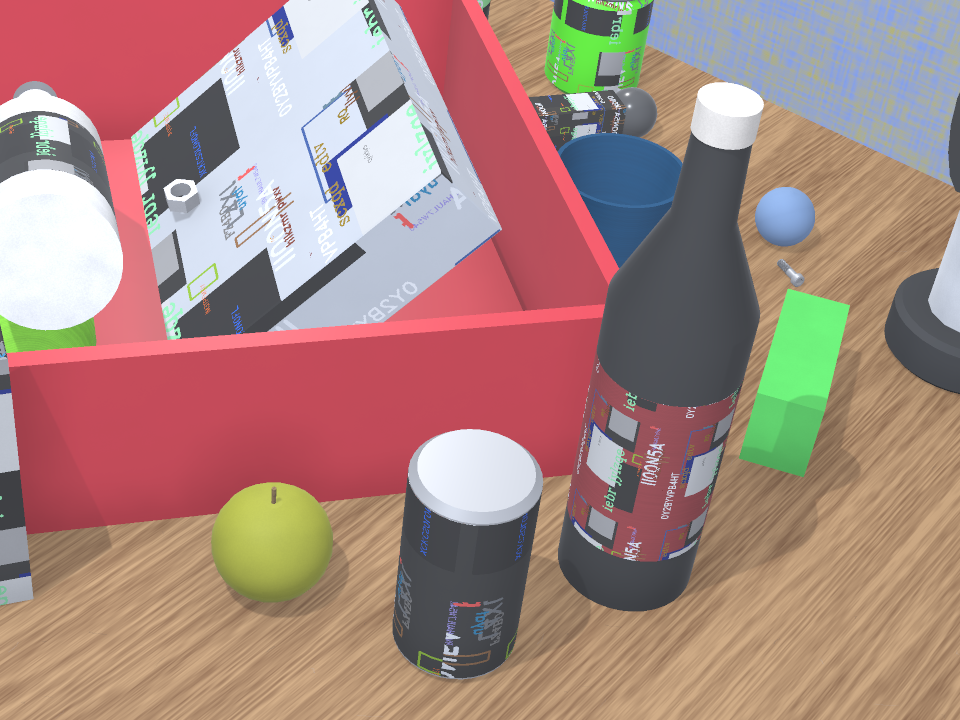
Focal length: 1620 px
[INFO] the ball located at (638, 111) depth from viewpoint: 124 cm
[INFO] the nut located at (180, 190) distance from viewpoint: 102 cm
[INFO] depth at the spot at pixel (714, 379): 79 cm
[INFO] the bottle located at (54, 214) distance from viewpoint: 83 cm
[INFO] distance the block located at (795, 383) to the nut located at (180, 190): 40 cm
[INFO] the block located at (795, 383) depth: 97 cm
[INFO] estimated 3D distance, the ball located at (638, 111) to the bottle located at (54, 214): 54 cm
